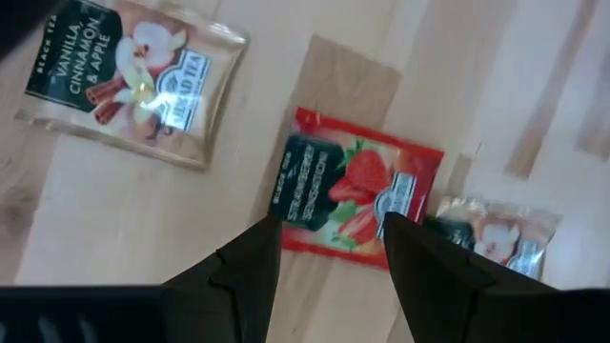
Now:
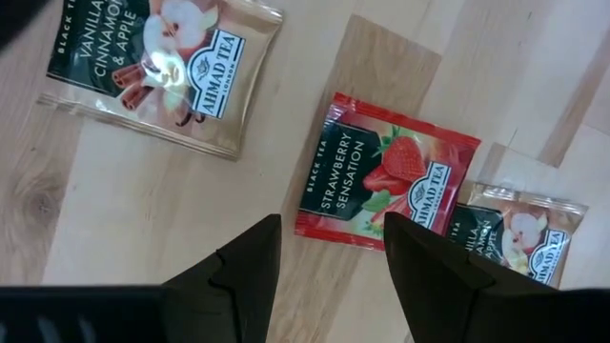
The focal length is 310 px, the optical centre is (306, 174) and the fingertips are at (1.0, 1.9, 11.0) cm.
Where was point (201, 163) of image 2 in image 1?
[171, 174]
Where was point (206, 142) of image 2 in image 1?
[175, 154]
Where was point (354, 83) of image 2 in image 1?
[317, 97]
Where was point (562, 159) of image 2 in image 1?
[530, 170]
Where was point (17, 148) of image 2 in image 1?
out of view
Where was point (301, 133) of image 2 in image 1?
[267, 145]
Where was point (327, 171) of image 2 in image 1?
[293, 182]
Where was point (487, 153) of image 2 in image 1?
[453, 165]
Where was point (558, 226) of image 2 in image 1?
[531, 237]
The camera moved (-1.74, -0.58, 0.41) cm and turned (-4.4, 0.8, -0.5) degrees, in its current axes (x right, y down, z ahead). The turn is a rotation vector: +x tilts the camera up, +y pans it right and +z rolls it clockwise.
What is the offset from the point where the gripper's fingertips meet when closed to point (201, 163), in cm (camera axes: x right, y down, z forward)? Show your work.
Match in image 1: (171, 174)
Lens distortion: small
Without the rotation = (171, 174) rotated by (4.4, -0.8, 0.5) degrees = (165, 149)
Shift in x = 165 − 201 = -36 px
Pixels from centre = 165 − 306 = -141 px
Depth = (focal length × move right − pixels from centre × move ahead) / shift = (310 × (-1.74) − (-141) × 0.41) / (-36) = (-539.4 − (-57.81)) / (-36) = -481.59 / (-36) = 13.4 cm
Right of the camera = (x − centre x) × depth / focal length = (201 − 306) × 13.4 / 310 = -4.5 cm
Down from the camera = (y − centre y) × depth / focal length = (163 − 174) × 13.4 / 310 = -0.5 cm
From the fingertips = (right, down, depth) − fingertips = (-4.5, -0.5, 13.4) − (1.0, 1.9, 11.0) = (-5.5, -2.4, 2.4) cm
Between the fingers? no
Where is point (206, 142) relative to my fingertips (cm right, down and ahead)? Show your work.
Match in image 1: (175, 154)
Lens distortion: small
Without the rotation = (175, 154) rotated by (4.4, -0.8, 0.5) degrees = (169, 129)
Shift in x = 169 − 206 = -37 px
Pixels from centre = 169 − 306 = -137 px
Depth = (focal length × move right − pixels from centre × move ahead) / shift = (310 × (-1.74) − (-137) × 0.41) / (-37) = (-539.4 − (-56.17)) / (-37) = -483.23 / (-37) = 13.1 cm
Right of the camera = (x − centre x) × depth / focal length = (206 − 306) × 13.1 / 310 = -4.2 cm
Down from the camera = (y − centre y) × depth / focal length = (142 − 174) × 13.1 / 310 = -1.4 cm
From the fingertips = (right, down, depth) − fingertips = (-4.2, -1.4, 13.1) − (1.0, 1.9, 11.0) = (-5.2, -3.3, 2.1) cm
Between the fingers? no
